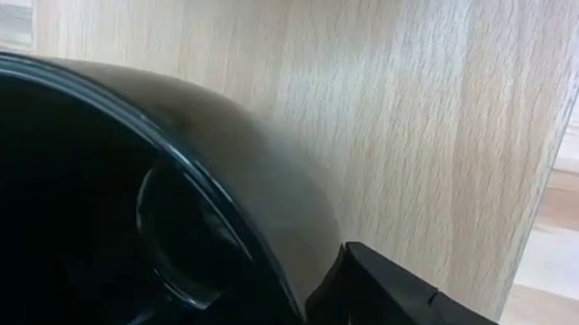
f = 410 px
Is the spot at pixel (90, 21) nearer the camera than the spot at pixel (484, 254) is? Return a boolean. False
How far off is the spot at pixel (416, 128) from whoever took this picture? Answer in a sentence. The spot at pixel (416, 128) is at a depth of 13.3 centimeters.
distance camera the spot at pixel (482, 296)
Answer in a sentence. Seen from the camera, the spot at pixel (482, 296) lies at a depth of 13.5 centimeters.
What's the z-distance of the spot at pixel (311, 72) from the camera? Answer in a sentence. The camera is separated from the spot at pixel (311, 72) by 13.6 centimeters.
Distance of the spot at pixel (513, 245) from the lens? Answer in a sentence. The spot at pixel (513, 245) sits 13.1 centimeters from the camera.
Could you estimate how far the spot at pixel (476, 85) is from the camera? Answer in a sentence. The range from the camera to the spot at pixel (476, 85) is 12.7 centimeters.
